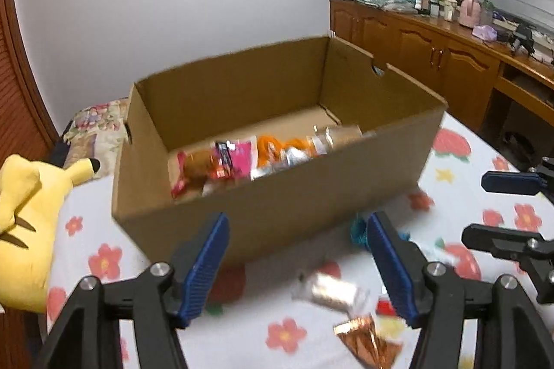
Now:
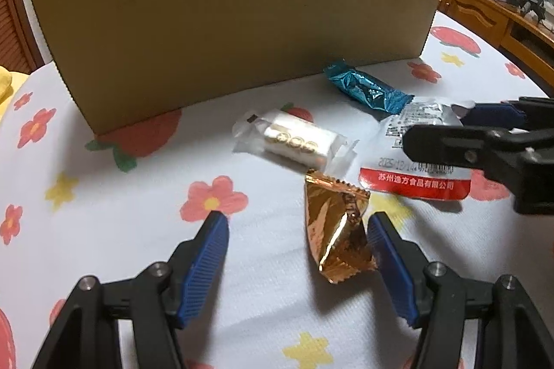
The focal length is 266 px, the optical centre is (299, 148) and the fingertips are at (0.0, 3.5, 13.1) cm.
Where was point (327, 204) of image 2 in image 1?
[359, 340]
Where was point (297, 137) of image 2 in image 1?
[333, 293]
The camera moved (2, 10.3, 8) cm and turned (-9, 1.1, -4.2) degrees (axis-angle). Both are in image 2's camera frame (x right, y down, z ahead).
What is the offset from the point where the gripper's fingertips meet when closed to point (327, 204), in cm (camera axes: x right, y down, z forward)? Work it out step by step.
Match in image 1: (359, 340)
Lens distortion: too large to triangulate
Estimated depth ~ 11.6 cm
Right of the camera = (x - centre x) * depth / focal length = (327 - 299) * 11.6 / 266 = 1.2 cm
Down from the camera = (y - centre y) * depth / focal length = (204 - 148) * 11.6 / 266 = 2.4 cm
Offset = (right, down, depth) - fingertips = (1.2, 2.4, 11.6) - (0.0, 3.5, 13.1) = (1.2, -1.1, -1.5) cm
Between the fingers? maybe
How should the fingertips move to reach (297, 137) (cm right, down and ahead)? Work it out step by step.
Match in image 1: (333, 293)
Lens distortion: too large to triangulate
Estimated depth ~ 14.8 cm
Right of the camera = (x - centre x) * depth / focal length = (297 - 299) * 14.8 / 266 = -0.1 cm
Down from the camera = (y - centre y) * depth / focal length = (137 - 148) * 14.8 / 266 = -0.6 cm
Offset = (right, down, depth) - fingertips = (-0.1, -0.6, 14.8) - (0.0, 3.5, 13.1) = (-0.1, -4.1, 1.7) cm
Between the fingers? no
